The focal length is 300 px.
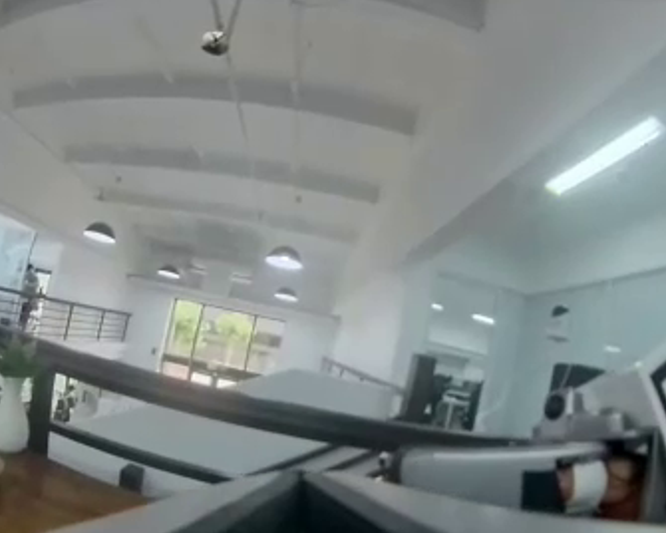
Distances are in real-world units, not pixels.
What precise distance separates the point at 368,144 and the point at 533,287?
2872 millimetres

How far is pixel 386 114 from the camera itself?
3583 mm

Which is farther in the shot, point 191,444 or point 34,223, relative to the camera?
point 34,223

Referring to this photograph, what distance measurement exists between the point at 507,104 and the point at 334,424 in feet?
6.529

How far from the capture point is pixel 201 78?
328.4cm

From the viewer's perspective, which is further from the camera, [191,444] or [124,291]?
[124,291]

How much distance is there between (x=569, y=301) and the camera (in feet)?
10.403

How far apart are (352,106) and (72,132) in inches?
175.10

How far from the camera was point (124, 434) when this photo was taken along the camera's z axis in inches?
72.51

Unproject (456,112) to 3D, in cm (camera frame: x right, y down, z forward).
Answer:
(107.3, -135.3, 251.2)

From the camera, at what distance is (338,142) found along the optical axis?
409.9 centimetres

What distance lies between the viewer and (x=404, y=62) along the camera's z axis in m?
2.862

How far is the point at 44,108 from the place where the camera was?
3184 millimetres

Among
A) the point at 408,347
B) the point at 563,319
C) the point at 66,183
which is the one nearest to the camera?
the point at 563,319

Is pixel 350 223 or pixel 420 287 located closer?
pixel 420 287

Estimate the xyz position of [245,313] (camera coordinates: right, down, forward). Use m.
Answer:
(-1.920, 1.003, 6.376)

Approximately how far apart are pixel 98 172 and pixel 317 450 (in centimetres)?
608.6

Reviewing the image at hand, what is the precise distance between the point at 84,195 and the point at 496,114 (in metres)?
6.856

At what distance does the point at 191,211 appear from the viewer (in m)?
5.801

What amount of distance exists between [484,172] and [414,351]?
2.240 m

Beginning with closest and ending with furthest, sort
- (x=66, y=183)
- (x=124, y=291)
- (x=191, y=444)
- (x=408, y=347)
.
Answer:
(x=191, y=444), (x=408, y=347), (x=66, y=183), (x=124, y=291)

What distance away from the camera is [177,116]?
380.4cm

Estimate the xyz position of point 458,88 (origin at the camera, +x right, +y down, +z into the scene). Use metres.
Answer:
(1.137, -1.622, 2.557)
